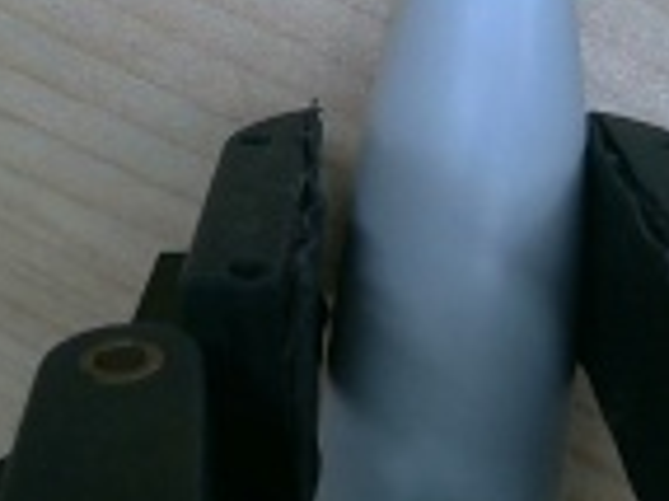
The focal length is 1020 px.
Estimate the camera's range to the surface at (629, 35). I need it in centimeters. Roughly 11.2 cm.
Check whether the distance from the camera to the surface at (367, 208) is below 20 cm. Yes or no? Yes.
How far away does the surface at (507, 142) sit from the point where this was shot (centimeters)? That's 8.6 cm.
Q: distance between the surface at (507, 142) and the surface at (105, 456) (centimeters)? About 4.2 cm, straight-line.
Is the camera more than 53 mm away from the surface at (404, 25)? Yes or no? Yes.
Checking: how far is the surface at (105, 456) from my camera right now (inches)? It's 2.5 in away.
